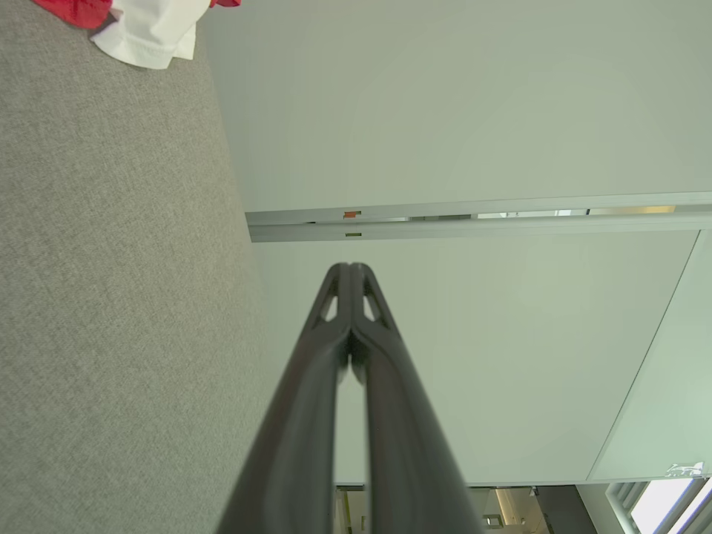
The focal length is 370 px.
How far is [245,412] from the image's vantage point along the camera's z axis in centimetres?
39.7

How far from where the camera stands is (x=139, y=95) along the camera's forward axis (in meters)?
0.225

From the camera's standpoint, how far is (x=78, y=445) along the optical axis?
0.175 meters

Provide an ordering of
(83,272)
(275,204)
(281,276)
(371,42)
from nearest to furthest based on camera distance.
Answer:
(83,272)
(371,42)
(275,204)
(281,276)

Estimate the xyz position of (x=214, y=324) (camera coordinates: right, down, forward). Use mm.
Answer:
(-128, 52, 325)

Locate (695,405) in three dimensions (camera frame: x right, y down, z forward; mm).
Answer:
(1010, 413, 1094)

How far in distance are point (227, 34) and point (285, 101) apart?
0.474ft

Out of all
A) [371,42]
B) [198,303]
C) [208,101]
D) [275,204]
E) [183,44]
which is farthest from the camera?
[275,204]

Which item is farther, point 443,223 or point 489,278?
point 489,278

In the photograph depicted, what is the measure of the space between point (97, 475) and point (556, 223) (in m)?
0.849

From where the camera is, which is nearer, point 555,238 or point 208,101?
point 208,101

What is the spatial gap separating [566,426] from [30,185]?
1370mm

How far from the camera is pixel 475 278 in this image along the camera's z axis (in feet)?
2.814

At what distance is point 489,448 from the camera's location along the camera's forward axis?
1195 mm

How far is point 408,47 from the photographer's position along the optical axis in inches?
23.96

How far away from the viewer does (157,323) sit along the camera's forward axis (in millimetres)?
240

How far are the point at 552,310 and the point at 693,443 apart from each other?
0.828 meters

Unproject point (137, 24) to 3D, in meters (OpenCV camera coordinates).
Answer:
(-0.125, -0.140, 0.193)

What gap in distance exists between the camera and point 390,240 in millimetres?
806

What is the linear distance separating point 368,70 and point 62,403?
25.20 inches

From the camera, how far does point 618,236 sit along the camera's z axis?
802 millimetres

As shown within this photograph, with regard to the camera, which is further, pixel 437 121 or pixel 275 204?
pixel 275 204

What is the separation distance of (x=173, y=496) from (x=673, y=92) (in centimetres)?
94.3
